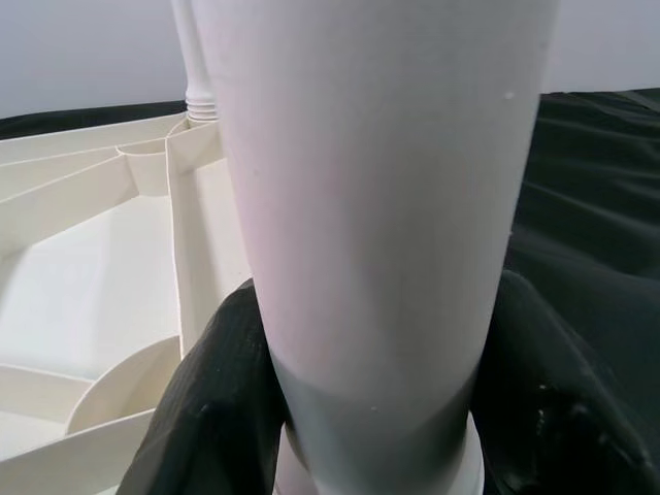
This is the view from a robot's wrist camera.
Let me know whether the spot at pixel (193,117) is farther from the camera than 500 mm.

no

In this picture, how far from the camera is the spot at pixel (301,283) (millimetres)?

about 53 mm

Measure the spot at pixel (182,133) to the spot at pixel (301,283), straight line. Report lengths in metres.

about 0.32 m

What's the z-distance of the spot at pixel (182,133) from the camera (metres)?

about 0.34 m

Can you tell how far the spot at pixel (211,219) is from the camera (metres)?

about 0.27 m

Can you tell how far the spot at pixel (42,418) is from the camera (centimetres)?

about 15 cm

